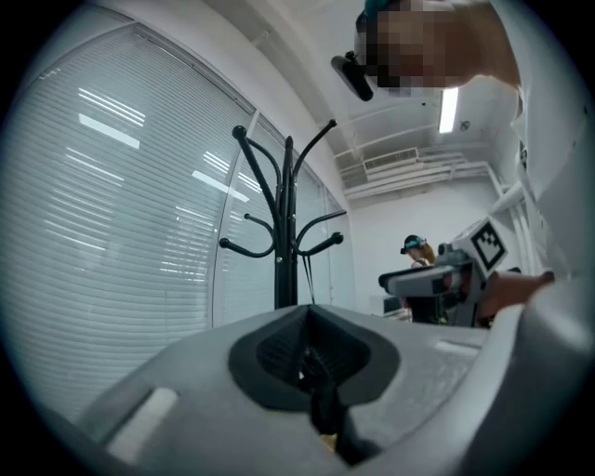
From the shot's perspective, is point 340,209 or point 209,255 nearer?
point 209,255

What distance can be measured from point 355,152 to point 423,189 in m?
1.60

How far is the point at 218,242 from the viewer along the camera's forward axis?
1.832 feet

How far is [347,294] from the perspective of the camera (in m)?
1.80

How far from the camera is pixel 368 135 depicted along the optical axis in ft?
6.98

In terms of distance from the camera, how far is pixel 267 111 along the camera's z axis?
1.01m

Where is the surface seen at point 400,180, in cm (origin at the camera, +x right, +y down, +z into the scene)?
(179.3, -100.5, 212.2)

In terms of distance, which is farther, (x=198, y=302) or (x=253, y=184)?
(x=253, y=184)

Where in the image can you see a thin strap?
(305, 273)

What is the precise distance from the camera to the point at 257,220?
44.0cm

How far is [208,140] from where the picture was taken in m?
0.56

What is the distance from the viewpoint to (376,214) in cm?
261.6

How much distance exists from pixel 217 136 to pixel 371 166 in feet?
8.16

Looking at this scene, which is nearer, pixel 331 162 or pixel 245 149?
pixel 245 149

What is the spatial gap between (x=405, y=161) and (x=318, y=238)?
6.973 feet

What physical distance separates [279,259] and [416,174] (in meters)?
2.84

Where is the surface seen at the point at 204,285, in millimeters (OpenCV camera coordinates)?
(-387, 199, 480)

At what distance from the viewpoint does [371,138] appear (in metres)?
2.20
